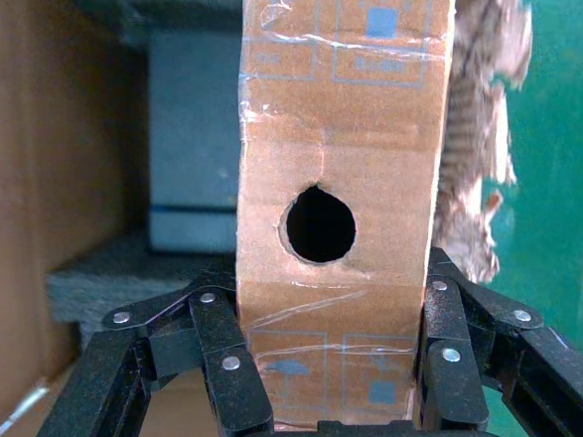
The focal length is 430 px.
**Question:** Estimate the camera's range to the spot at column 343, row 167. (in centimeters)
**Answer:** 10.1

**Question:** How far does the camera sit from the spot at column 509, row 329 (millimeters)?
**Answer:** 101

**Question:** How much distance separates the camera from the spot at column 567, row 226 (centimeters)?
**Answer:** 40.8

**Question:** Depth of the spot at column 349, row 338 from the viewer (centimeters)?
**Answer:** 11.0

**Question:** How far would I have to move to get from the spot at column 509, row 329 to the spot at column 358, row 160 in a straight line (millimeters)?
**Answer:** 55

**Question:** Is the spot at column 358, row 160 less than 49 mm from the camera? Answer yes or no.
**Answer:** No.

